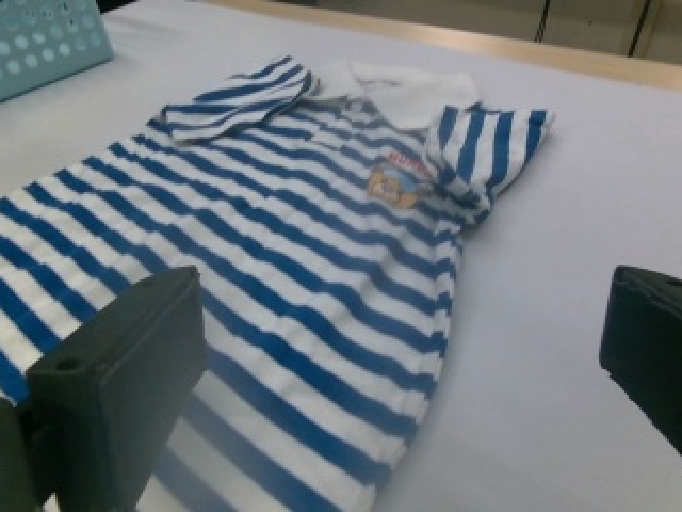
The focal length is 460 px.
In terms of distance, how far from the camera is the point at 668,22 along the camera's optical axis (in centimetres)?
113.0

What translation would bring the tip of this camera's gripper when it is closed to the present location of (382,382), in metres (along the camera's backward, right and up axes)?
(-0.060, 0.002, -0.041)

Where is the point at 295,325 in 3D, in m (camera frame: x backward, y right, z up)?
(-0.196, -0.019, -0.029)

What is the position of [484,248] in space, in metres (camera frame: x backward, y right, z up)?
(-0.224, 0.071, 0.004)

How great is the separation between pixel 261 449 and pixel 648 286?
0.426 ft

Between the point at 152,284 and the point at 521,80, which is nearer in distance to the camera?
the point at 152,284

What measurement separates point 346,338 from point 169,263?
10.2 centimetres

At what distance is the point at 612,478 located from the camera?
0.466 feet

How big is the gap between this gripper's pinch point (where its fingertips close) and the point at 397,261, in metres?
0.104

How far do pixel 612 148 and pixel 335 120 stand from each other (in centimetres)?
17.7

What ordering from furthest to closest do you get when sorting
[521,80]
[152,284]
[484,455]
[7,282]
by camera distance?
[521,80] → [7,282] → [484,455] → [152,284]

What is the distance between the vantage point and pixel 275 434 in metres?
0.164

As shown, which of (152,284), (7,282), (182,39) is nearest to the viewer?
(152,284)

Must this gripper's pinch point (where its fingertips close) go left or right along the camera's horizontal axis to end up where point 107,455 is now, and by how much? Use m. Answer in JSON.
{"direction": "left", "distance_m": 0.046}

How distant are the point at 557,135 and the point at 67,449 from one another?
30.4 centimetres

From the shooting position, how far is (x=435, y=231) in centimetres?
22.6

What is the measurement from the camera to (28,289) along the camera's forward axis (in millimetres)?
231

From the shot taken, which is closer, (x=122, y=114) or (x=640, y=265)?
(x=640, y=265)

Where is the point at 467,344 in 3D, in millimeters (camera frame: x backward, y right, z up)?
(-184, 51, -36)

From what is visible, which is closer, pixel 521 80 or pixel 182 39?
pixel 521 80

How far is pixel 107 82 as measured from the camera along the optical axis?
421mm

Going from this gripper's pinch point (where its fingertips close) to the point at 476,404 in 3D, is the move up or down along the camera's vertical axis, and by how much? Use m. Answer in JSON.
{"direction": "down", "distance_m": 0.047}

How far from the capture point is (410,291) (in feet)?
0.661

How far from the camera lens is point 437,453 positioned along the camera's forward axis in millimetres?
154

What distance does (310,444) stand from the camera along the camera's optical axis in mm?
159

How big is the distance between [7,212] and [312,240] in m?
0.191

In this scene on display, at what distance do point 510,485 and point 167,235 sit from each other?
19.8cm
